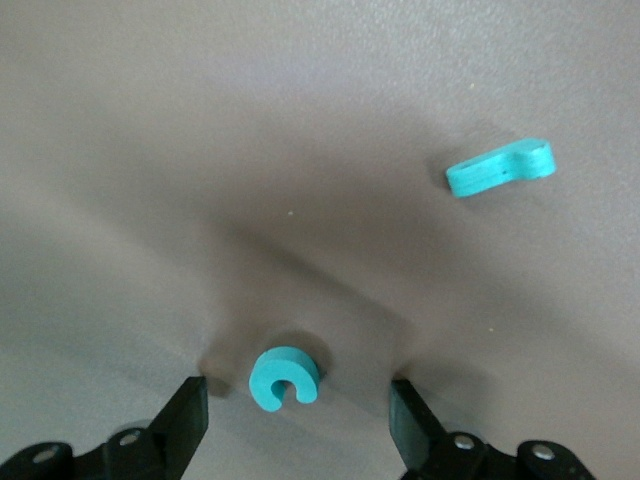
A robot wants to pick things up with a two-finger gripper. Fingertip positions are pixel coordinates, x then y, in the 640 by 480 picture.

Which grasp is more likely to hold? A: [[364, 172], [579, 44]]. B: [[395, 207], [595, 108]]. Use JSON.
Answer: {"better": "B", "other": "misses"}

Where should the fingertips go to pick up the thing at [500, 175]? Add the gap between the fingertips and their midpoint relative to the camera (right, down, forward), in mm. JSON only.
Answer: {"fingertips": [[475, 114], [506, 216]], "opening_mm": 31, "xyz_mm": [48, -22, 110]}

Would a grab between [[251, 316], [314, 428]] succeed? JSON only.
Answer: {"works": true}

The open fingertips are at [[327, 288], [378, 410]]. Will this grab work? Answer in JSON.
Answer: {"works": false, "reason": "misses"}

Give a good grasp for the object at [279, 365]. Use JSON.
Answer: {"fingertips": [[225, 359], [349, 393]]}

